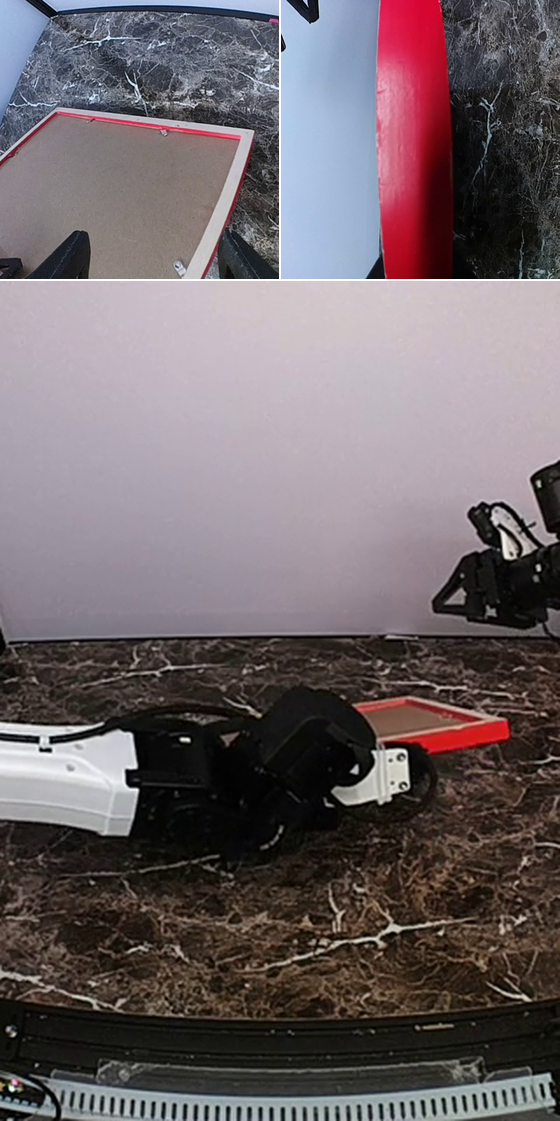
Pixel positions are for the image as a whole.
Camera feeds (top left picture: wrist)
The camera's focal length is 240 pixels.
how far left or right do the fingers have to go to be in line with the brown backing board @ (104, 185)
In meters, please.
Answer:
0.063 left
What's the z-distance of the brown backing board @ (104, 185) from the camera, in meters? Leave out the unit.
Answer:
0.293
